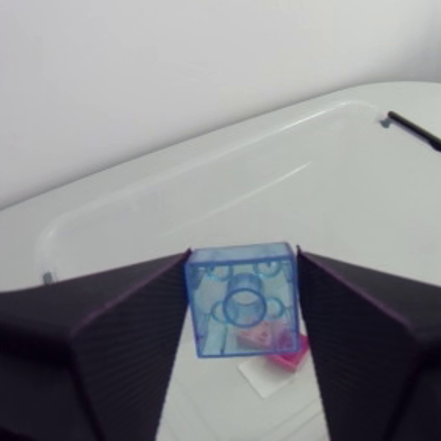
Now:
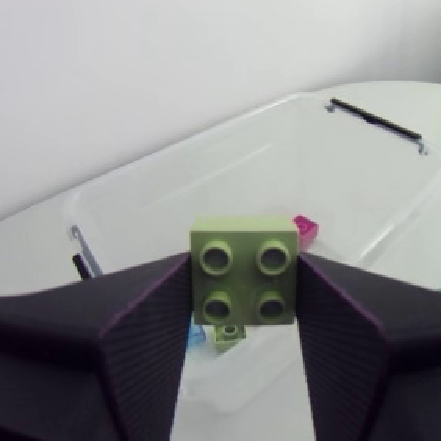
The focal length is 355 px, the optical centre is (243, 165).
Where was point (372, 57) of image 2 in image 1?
[413, 55]
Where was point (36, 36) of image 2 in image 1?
[39, 10]
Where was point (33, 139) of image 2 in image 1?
[32, 127]
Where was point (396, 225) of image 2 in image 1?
out of view
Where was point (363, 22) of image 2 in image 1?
[407, 17]
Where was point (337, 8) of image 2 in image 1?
out of view
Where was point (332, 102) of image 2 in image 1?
[389, 116]
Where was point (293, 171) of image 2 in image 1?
[333, 192]
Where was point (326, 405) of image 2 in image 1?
on the gripper
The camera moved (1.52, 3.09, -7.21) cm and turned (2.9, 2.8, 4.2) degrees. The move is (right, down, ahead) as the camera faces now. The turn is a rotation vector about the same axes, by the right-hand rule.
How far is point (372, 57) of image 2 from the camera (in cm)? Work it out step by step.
In image 1: (413, 55)
Lens distortion: too large to triangulate
Depth by eye ~ 91.7 cm
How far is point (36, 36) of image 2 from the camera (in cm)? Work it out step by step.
In image 1: (39, 10)
Lens distortion: too large to triangulate
Depth by eye ~ 41.9 cm
